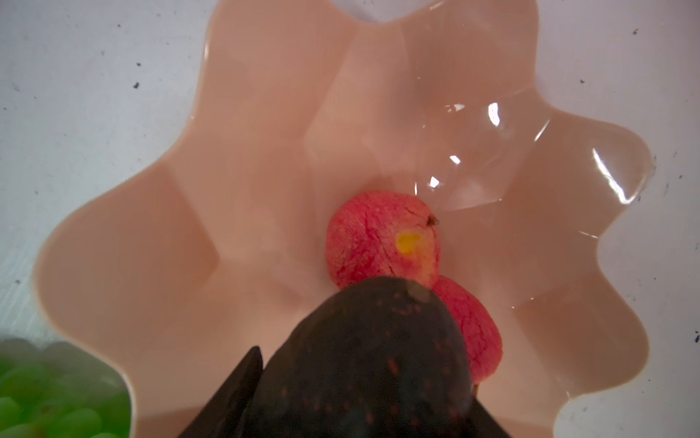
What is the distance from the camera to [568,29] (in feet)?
0.601

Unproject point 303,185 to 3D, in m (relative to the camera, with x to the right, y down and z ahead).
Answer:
(-0.018, -0.016, 0.131)

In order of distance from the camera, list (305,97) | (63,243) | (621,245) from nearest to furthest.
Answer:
(63,243), (305,97), (621,245)

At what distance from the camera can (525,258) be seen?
14.8cm

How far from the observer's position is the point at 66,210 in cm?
12.6

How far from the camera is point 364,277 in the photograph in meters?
0.108

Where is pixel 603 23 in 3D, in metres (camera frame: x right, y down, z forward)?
(0.208, -0.141, 0.192)

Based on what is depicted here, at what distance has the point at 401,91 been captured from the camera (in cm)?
13.4

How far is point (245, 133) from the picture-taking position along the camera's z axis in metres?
0.108

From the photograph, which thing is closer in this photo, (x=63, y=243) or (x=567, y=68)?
(x=63, y=243)

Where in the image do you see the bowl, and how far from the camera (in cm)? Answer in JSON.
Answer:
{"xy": [189, 189], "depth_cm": 9.8}

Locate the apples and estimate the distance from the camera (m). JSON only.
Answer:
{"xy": [378, 242], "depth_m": 0.109}

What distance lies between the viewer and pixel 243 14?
82 mm

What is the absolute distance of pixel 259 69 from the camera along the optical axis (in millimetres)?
96

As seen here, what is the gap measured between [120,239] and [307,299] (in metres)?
0.091

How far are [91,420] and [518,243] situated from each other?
0.241m

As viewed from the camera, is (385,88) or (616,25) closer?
(385,88)

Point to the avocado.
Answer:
[370,352]

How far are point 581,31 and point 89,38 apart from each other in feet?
1.055

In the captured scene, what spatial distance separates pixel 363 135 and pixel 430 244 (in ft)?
0.211
